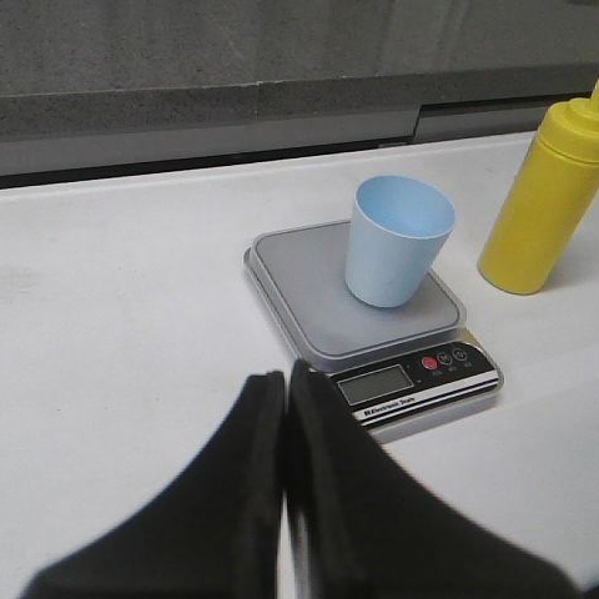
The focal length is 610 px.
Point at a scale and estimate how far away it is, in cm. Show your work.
Location: (411, 371)
Edge pixels: (287, 230), (461, 416)
Size in the image = √((461 − 287)² + (416 − 230)²) = 255 px
Real size ≈ 20.8 cm
Distance from the camera = focal length × real size / size in the image = 610 × 20.8 / 255 = 49.8 cm
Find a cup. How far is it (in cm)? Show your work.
Location: (402, 219)
Edge pixels: (385, 306), (411, 178)
Size in the image = √((411 − 385)² + (306 − 178)²) = 131 px
Real size ≈ 10.0 cm
Distance from the camera = focal length × real size / size in the image = 610 × 10.0 / 131 = 46.6 cm
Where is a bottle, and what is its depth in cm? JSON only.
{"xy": [579, 137], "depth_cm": 46.6}
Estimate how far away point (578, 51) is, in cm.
79.8
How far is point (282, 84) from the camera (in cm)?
61.6
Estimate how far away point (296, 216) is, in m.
0.62
